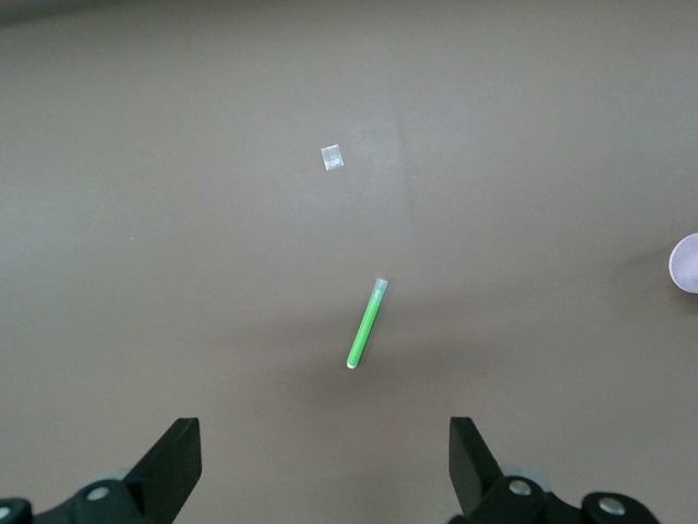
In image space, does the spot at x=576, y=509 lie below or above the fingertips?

Below

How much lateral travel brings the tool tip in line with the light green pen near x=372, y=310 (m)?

Right 0.036 metres

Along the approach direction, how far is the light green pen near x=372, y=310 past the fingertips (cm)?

39.7 centimetres

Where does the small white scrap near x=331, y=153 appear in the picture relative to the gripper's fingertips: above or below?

Above

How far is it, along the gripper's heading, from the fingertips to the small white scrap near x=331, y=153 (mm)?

396 millimetres

